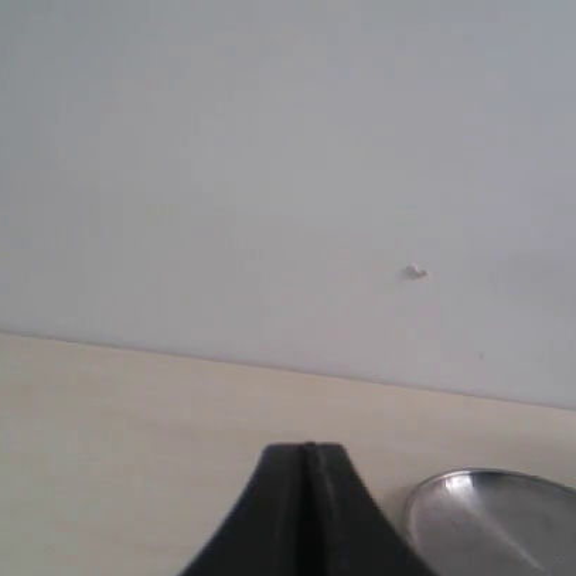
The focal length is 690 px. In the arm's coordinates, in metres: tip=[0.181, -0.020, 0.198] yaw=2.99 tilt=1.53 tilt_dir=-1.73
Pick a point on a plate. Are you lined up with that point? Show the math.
Plate: at (561, 565)
Spot straight below the gripper: below the image
Error right in the image ≈ 0.214 m
Error up in the image ≈ 0.272 m
Image right, in the arm's axes = (cos(yaw), sin(yaw)) = (cos(2.99), sin(2.99)) = (-0.989, 0.151)
Image up, in the arm's axes = (-sin(yaw), cos(yaw)) = (-0.151, -0.989)
Move = error right * image right + error up * image up = 0.214 * (-0.989, 0.151) + 0.272 * (-0.151, -0.989) = (-0.253, -0.237) m
Goal = tip + move = (0.181, -0.020) + (-0.253, -0.237) = (-0.072, -0.257) m
Distance to move = sqrt((-0.253)^2 + (-0.237)^2) = 0.347 m
Lined up (within 0.02 m)? 0.347 >= 0.02, so no
